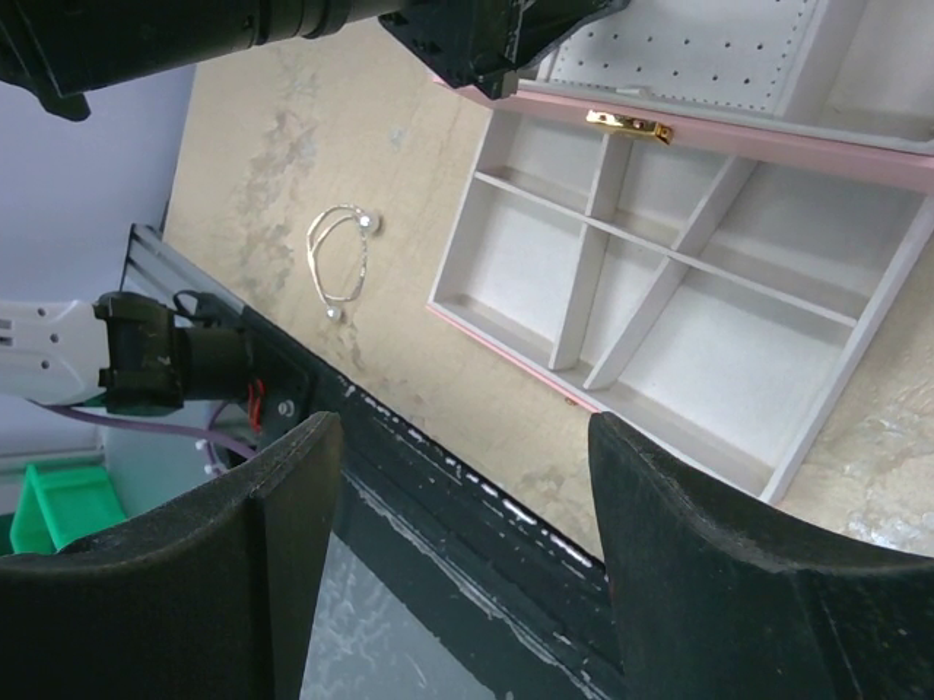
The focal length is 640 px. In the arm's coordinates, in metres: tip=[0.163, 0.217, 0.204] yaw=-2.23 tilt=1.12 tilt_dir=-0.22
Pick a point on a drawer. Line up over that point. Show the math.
Drawer: at (674, 276)
Spot straight below the gripper: (737, 410)
Gap right in the image ≈ -0.023 m
Gap up in the image ≈ 0.063 m
Image right, in the arm's axes = (cos(yaw), sin(yaw)) = (cos(-2.23), sin(-2.23)) = (-0.612, -0.790)
Image up, in the arm's axes = (-sin(yaw), cos(yaw)) = (0.790, -0.612)
Move = gap right · image right + gap up · image up = -0.023 · (-0.612, -0.790) + 0.063 · (0.790, -0.612) = (0.064, -0.020) m
Target = tip + move = (0.163, 0.217) + (0.064, -0.020) = (0.227, 0.197) m
Length of the move = √(0.064² + (-0.020)²) = 0.067 m
Lined up to begin with (within 0.02 m)? 0.067 ≥ 0.02, so no
